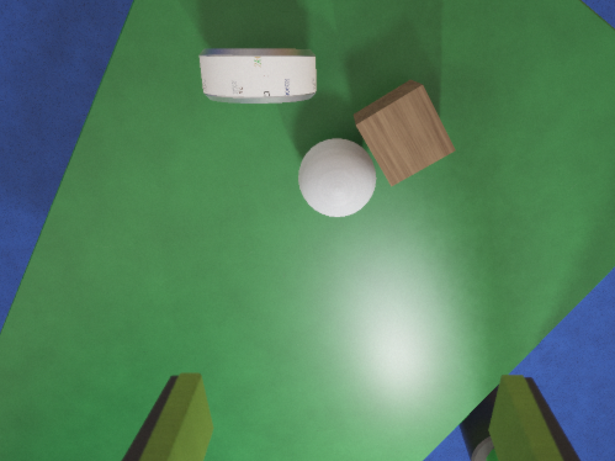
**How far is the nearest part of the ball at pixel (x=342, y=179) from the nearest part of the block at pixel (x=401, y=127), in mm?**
About 4 millimetres.

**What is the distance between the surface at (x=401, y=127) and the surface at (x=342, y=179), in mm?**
About 60 millimetres.

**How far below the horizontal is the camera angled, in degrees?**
About 66°.

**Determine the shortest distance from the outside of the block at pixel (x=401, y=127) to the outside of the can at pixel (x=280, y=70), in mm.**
About 38 millimetres.

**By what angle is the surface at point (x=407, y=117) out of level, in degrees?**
About 0°.

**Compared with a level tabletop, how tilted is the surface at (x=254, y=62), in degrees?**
About 6°.

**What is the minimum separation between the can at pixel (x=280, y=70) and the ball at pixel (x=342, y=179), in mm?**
About 37 millimetres.

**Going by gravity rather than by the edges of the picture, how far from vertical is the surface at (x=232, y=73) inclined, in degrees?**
About 74°.

